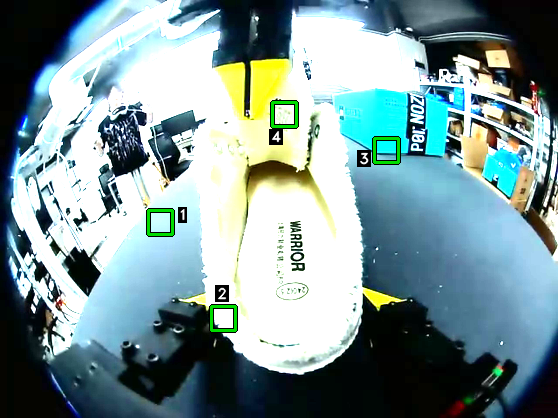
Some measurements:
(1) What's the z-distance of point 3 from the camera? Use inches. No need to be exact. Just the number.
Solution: 13
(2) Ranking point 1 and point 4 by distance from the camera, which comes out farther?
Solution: point 1
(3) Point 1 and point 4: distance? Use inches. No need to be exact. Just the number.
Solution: 9
